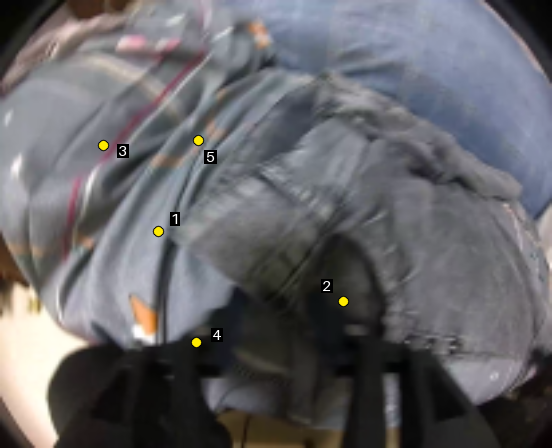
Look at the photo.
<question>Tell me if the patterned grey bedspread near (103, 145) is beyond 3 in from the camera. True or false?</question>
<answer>True.</answer>
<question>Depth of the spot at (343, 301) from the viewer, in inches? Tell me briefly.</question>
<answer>Estimated at 4.2 in.</answer>
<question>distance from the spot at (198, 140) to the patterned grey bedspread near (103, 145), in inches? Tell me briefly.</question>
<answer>Somewhere around 3.5 in.</answer>
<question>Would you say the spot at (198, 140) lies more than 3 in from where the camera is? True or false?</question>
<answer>True.</answer>
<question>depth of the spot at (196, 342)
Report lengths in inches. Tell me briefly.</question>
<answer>About 2.8 in from the camera.</answer>
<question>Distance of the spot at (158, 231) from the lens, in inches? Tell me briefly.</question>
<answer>The camera is 5.2 in from the spot at (158, 231).</answer>
